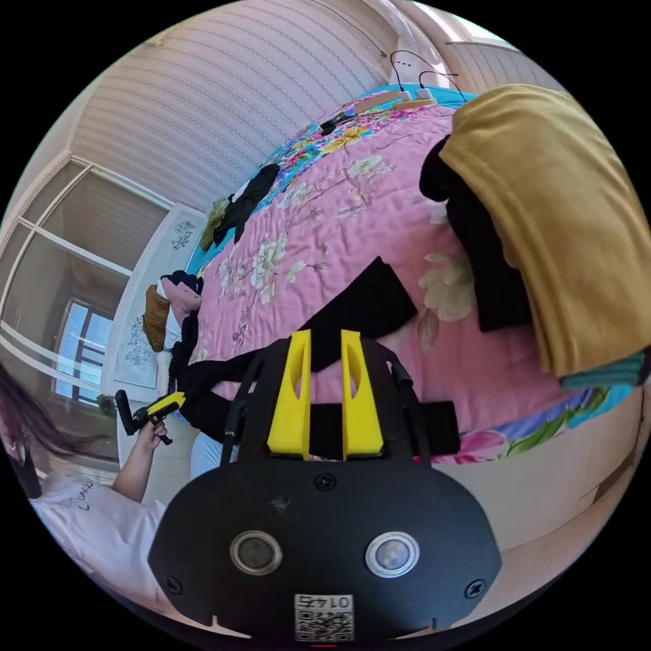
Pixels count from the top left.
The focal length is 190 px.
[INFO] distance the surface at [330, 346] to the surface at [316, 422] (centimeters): 10
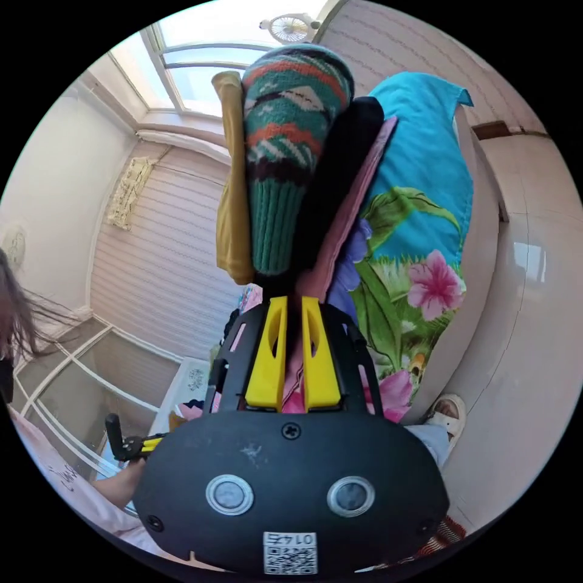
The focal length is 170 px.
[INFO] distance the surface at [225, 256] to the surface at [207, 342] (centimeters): 204
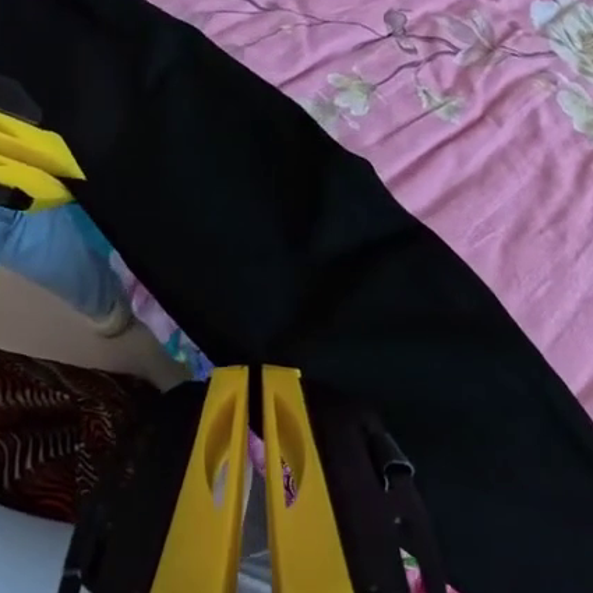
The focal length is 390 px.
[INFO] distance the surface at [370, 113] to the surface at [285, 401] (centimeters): 20
